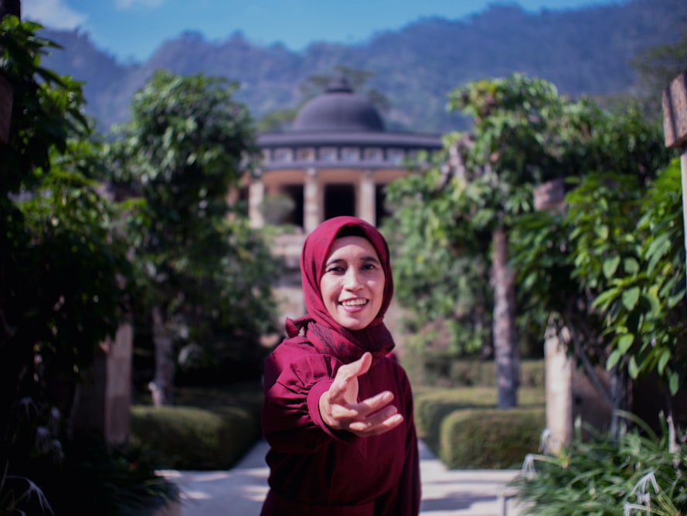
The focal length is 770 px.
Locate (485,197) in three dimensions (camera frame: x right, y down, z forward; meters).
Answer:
(1.87, -0.79, 10.19)

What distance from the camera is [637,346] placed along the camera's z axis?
16.2ft

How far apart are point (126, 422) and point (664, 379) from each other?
5.14 metres

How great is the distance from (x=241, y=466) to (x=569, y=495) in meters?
6.65

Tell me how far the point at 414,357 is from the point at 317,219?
1820cm

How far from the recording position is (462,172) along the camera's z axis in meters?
10.5

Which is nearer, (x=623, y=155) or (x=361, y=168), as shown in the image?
(x=623, y=155)

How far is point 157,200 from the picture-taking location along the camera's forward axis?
10.5 m

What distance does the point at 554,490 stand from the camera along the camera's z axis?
4963 mm

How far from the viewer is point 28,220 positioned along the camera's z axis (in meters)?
5.18

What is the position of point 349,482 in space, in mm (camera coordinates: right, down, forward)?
(21, 760, 2627)

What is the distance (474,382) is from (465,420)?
370 inches

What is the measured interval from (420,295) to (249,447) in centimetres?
728

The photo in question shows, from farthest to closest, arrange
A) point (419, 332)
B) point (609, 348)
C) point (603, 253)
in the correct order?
point (419, 332)
point (609, 348)
point (603, 253)

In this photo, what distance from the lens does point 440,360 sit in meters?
20.7

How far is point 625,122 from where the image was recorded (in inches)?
363

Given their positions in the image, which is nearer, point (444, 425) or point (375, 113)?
point (444, 425)

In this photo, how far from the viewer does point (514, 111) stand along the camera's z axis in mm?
10062

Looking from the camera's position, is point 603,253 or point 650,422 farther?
point 650,422

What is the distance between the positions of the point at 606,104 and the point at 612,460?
1481 inches

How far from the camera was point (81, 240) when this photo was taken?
505 cm

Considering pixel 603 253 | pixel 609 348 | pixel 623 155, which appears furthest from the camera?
pixel 623 155

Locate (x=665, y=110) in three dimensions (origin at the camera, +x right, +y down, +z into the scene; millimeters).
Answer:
(1469, -673, 3518)
